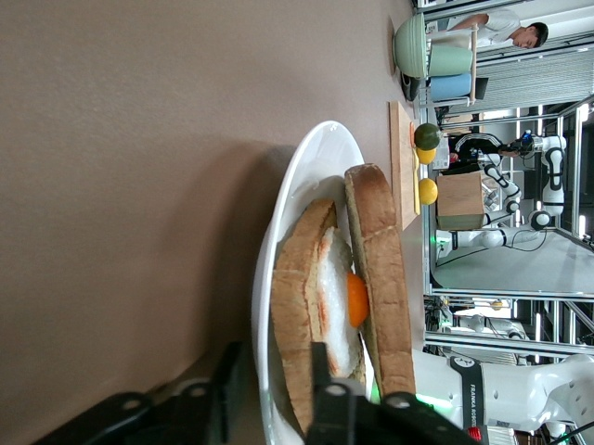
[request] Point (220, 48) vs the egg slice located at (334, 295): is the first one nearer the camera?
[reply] yes
